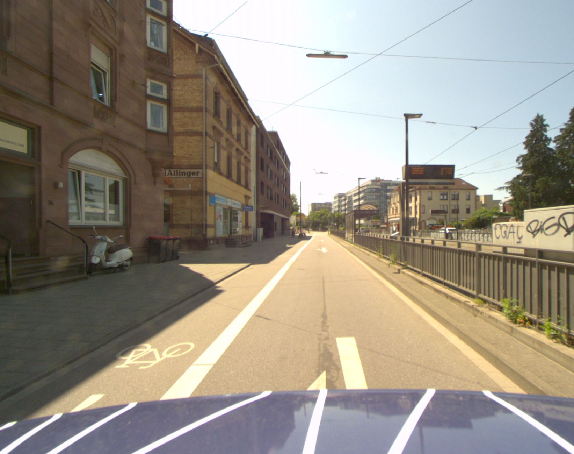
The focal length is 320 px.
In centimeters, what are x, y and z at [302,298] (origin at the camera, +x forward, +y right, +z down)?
(749, 42, 168)

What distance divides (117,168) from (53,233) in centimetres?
372

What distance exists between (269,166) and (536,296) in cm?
4308

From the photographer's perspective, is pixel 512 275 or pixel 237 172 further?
pixel 237 172

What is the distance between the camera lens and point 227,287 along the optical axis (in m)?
9.38

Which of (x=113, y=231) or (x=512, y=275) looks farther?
(x=113, y=231)

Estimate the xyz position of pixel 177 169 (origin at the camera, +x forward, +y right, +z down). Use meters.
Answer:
(21.21, -6.73, -3.63)

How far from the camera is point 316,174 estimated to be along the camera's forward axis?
1596 inches

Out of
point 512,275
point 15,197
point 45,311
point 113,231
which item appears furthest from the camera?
point 113,231

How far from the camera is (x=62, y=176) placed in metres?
9.65

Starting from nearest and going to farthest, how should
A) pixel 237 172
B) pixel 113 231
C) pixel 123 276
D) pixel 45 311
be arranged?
pixel 45 311 < pixel 123 276 < pixel 113 231 < pixel 237 172

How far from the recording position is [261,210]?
44.0 meters

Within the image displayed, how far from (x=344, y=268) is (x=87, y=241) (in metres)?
8.62

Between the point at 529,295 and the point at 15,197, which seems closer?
the point at 529,295

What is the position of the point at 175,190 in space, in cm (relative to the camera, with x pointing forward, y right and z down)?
(2123, -686, -232)

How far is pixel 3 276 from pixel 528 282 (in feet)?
31.1

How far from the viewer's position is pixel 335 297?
288 inches

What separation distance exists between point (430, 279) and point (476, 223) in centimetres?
6555

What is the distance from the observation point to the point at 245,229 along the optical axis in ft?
102

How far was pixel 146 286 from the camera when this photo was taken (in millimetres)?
9073

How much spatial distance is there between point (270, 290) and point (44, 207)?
6.21 meters

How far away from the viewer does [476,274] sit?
4.65 m

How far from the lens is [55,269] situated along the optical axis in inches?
349
